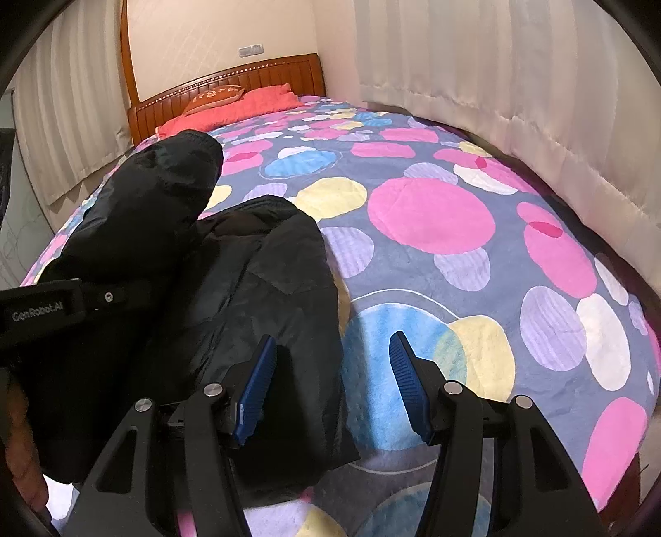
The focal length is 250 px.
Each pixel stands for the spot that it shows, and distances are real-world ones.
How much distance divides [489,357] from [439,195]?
246mm

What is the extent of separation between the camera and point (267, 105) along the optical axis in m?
1.164

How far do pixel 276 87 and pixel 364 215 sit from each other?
1.614 meters

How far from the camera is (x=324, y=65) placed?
135.0cm

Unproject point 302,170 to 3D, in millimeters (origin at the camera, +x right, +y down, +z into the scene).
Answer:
(-55, -196, 439)

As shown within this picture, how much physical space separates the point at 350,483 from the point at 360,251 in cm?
21.4

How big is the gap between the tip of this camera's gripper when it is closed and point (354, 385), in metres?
0.062

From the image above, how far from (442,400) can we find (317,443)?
0.064 meters

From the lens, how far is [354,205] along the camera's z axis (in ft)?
1.074

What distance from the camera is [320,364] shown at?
0.121m

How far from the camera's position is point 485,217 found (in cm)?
28.6

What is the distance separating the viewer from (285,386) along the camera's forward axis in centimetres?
11.6

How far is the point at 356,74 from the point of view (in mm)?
967

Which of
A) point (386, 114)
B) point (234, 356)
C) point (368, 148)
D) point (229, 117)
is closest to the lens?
point (234, 356)

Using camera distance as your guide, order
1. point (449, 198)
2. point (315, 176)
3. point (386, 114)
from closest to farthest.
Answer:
point (449, 198) < point (315, 176) < point (386, 114)

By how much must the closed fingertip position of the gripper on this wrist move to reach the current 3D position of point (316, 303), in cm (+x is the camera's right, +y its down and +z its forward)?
(-1.0, -2.1, 1.8)

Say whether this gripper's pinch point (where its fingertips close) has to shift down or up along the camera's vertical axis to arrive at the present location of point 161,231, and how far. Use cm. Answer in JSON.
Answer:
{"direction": "up", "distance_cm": 6.7}

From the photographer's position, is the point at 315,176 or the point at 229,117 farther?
the point at 229,117

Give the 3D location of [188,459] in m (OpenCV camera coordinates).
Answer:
(-0.035, 0.044, 0.042)

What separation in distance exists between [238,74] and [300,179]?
1696mm

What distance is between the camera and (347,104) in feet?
3.768

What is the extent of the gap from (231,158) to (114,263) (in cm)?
56.3

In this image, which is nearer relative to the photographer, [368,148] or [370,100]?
[368,148]

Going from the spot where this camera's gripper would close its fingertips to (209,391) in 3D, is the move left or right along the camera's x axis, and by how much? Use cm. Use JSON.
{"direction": "left", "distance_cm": 4.1}

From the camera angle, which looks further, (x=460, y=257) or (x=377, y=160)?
(x=377, y=160)

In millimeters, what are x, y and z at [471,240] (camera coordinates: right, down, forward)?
(160, -42, 259)

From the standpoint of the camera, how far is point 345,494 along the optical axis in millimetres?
116
